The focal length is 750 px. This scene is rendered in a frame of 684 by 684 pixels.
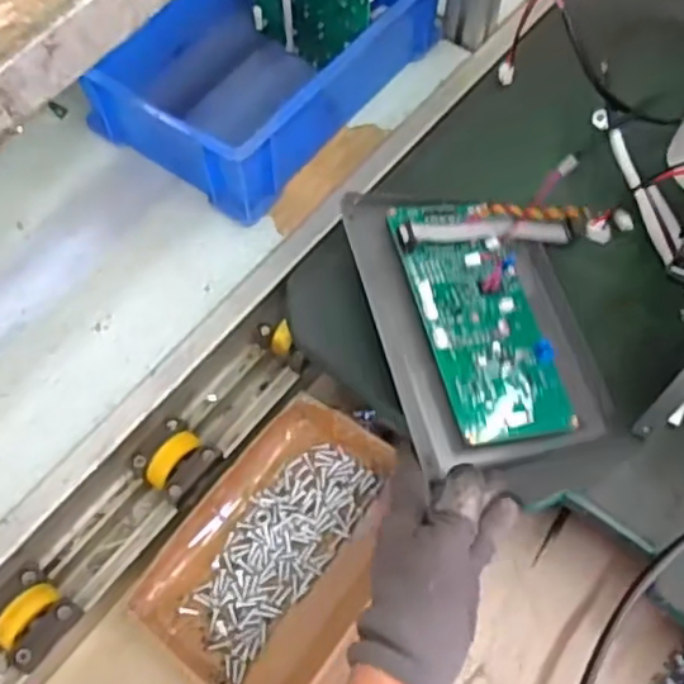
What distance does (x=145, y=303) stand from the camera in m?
0.60

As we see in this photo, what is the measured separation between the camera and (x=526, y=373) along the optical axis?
530mm

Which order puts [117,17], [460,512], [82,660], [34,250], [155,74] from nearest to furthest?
[117,17] → [460,512] → [82,660] → [34,250] → [155,74]

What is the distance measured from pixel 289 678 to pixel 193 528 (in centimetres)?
13.2

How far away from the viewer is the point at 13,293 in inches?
23.96

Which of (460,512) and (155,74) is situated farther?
(155,74)

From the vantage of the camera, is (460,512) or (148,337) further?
(148,337)

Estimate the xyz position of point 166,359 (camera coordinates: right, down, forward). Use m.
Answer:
(-0.133, 0.014, 0.566)

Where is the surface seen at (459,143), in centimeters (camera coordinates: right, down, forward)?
(10.3, -17.3, 66.6)

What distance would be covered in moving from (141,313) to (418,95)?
332 mm

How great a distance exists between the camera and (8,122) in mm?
294

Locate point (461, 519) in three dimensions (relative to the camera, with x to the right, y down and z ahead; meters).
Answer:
(0.067, 0.100, 0.413)

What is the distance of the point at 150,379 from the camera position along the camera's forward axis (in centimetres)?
56.0

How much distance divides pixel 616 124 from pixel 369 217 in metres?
0.22

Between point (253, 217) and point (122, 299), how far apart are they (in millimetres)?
128

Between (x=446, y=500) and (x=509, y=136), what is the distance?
0.37 meters

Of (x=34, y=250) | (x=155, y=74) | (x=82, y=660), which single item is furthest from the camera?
(x=155, y=74)

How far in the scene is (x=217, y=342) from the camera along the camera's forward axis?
0.58m

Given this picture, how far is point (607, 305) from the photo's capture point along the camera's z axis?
0.59 metres

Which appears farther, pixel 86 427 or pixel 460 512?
pixel 86 427

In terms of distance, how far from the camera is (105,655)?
534mm

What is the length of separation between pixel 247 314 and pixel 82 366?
0.434 ft

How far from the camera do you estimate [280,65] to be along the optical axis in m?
0.72
